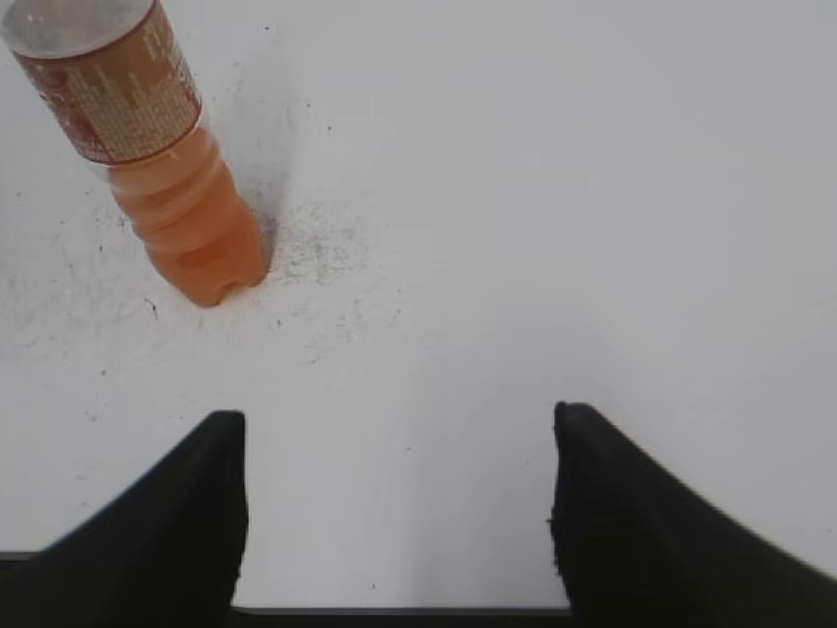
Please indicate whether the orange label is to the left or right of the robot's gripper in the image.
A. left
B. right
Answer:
A. left
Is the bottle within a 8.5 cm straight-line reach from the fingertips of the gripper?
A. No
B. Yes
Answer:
A. No
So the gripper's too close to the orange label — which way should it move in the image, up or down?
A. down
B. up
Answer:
A. down
